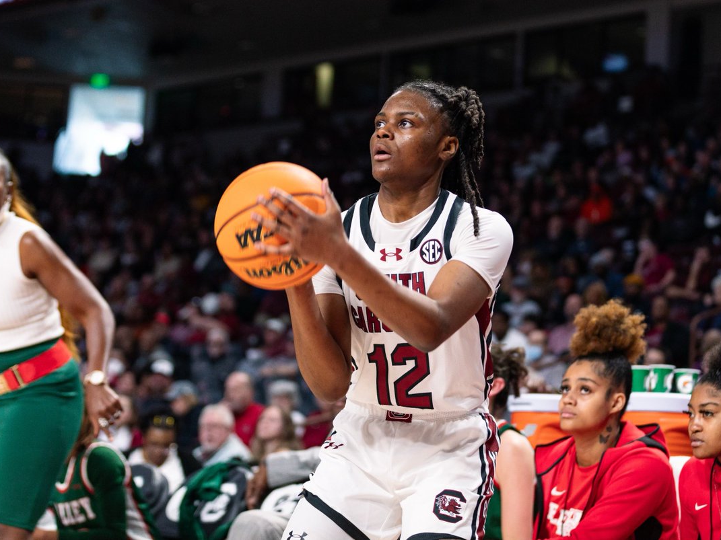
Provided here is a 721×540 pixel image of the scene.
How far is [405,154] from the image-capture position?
8.64 feet

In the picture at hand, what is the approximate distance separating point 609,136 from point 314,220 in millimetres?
11964

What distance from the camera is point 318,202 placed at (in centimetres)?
223

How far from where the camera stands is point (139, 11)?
16.8 meters

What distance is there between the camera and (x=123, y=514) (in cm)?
487

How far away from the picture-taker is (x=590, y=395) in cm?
379

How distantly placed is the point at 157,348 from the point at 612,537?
899 cm

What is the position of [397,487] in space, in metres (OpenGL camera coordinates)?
(0.10, -0.57, -2.53)

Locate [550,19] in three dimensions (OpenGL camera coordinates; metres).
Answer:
(3.21, 4.24, -16.26)

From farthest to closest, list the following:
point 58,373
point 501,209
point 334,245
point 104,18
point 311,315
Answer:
point 104,18, point 501,209, point 58,373, point 311,315, point 334,245

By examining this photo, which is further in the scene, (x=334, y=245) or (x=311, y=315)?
(x=311, y=315)

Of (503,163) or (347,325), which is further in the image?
(503,163)

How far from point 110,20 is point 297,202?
1650 centimetres

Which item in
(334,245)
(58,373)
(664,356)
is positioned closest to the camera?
(334,245)

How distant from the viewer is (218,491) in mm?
5306

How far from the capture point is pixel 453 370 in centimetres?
258

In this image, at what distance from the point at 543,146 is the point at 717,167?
10.4ft

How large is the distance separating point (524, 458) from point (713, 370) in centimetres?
80

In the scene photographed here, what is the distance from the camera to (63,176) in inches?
847

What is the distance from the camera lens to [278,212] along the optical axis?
2047 millimetres

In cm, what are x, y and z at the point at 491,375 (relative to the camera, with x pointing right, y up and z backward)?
(38, -30, -277)

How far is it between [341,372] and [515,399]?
209 centimetres
